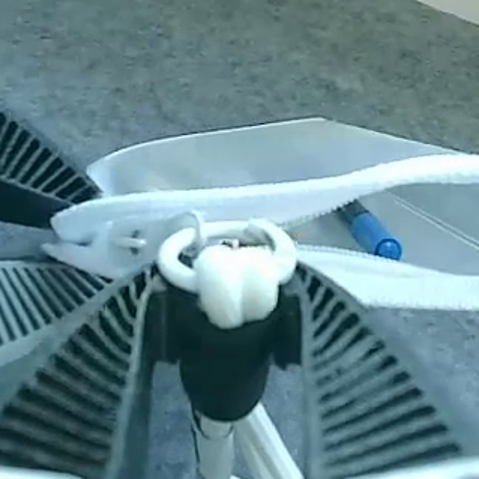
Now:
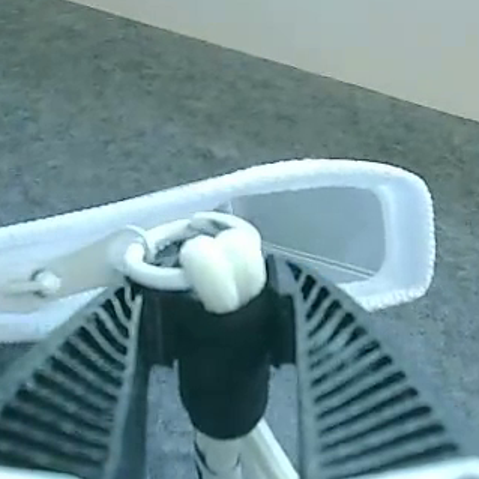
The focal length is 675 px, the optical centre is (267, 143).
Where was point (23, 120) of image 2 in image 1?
[156, 36]
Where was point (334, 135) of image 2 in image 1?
[456, 77]
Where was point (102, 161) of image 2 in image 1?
[229, 83]
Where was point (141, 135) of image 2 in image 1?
[266, 61]
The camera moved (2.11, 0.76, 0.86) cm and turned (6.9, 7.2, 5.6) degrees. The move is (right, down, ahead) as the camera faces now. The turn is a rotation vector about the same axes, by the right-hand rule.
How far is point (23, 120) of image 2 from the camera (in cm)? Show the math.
In image 1: (156, 36)
Lens distortion: small
Without the rotation = (156, 36) rotated by (-6.9, -7.2, -5.6) degrees = (62, 132)
Parallax in x = 62 - 23 = 39 px
Pixels from centre = 62 - 267 = -205 px
Depth = (focal length × move right - pixels from centre × move ahead) / parallax = (675 × 2.11 - (-205) × 0.86) / 39 = (1424.25 - (-176.3)) / 39 = 1600.55 / 39 = 41.0 cm
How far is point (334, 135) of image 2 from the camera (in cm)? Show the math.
In image 1: (456, 77)
Lens distortion: small
Without the rotation = (456, 77) rotated by (-6.9, -7.2, -5.6) degrees = (363, 146)
Parallax in x = 363 - 334 = 29 px
Pixels from centre = 363 - 267 = 96 px
Depth = (focal length × move right - pixels from centre × move ahead) / parallax = (675 × 2.11 - 96 × 0.86) / 29 = (1424.25 - 82.56) / 29 = 1341.69 / 29 = 46.3 cm
